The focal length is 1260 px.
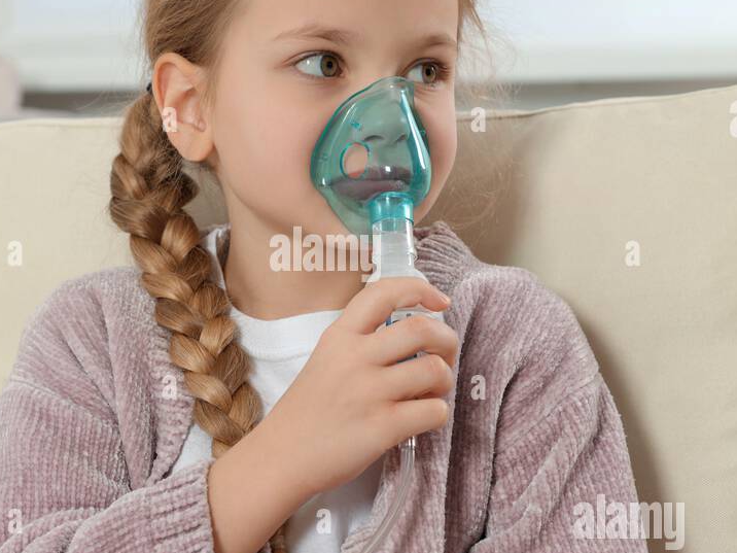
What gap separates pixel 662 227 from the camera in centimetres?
104

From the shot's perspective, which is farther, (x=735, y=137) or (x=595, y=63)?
(x=595, y=63)

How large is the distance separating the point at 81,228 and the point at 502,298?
16.0 inches

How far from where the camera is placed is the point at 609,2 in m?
2.65

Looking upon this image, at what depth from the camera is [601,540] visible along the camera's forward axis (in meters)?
0.89

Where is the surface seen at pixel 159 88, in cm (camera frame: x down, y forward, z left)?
(-16, 106, 18)

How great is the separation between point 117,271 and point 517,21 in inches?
66.9

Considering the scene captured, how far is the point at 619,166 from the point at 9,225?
551mm

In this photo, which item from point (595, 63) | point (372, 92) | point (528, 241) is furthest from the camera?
point (595, 63)

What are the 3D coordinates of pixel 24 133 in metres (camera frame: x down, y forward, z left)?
(-0.14, 1.20, 0.33)

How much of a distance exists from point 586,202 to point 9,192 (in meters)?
0.53

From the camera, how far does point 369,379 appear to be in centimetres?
83

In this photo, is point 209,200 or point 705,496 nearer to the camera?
point 705,496

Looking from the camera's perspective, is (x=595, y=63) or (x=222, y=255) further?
(x=595, y=63)

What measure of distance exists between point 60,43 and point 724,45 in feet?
4.70

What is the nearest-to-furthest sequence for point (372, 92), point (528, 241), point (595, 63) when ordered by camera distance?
point (372, 92) → point (528, 241) → point (595, 63)

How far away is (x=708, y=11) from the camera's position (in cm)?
263

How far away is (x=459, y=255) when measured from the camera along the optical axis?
1028mm

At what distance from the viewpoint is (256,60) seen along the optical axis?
946 millimetres

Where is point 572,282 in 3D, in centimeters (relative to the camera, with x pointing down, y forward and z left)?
(1, 105, -17)

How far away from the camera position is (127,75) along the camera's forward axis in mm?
2174

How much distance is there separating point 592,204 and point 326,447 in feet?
1.18

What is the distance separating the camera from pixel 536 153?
1108mm
